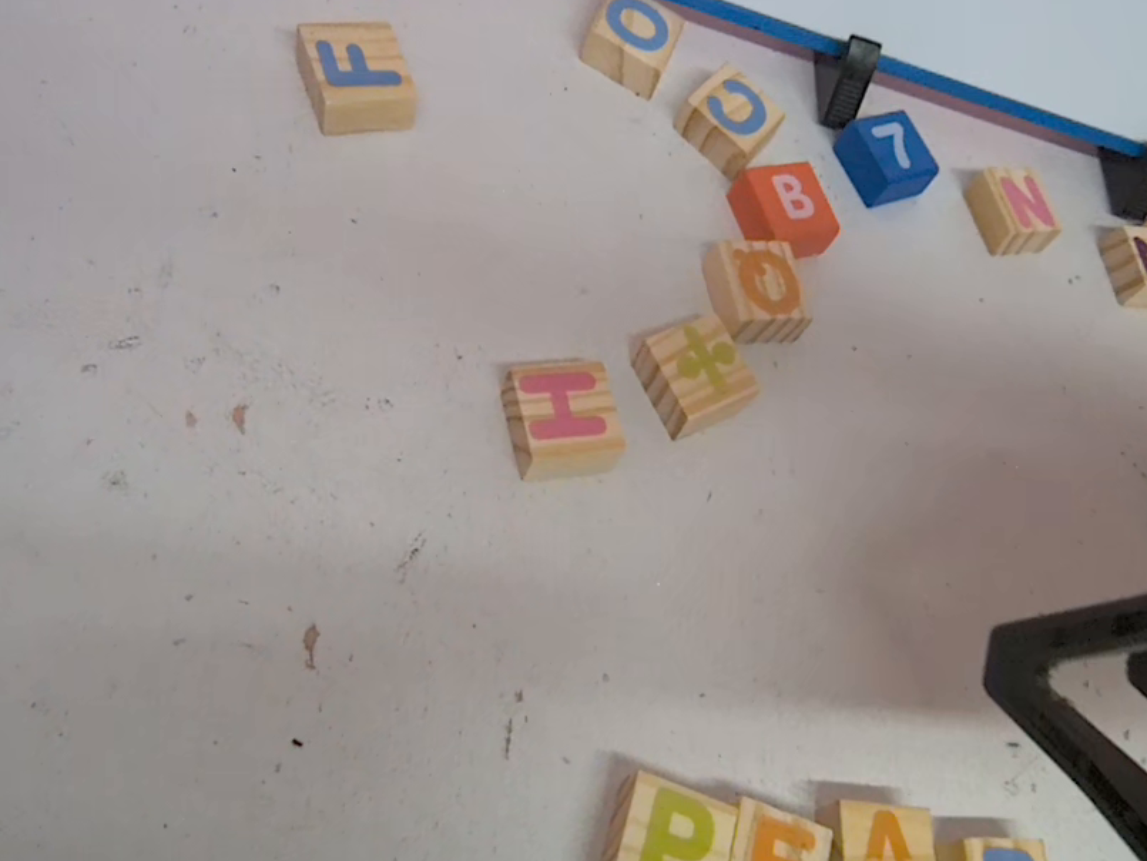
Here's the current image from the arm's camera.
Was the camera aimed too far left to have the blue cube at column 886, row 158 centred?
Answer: Yes.
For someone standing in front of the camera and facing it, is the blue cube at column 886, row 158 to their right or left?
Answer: Left.
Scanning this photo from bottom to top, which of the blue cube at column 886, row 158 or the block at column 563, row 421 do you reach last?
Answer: The blue cube.
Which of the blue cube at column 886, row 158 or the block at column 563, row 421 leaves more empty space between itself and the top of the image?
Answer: The block.
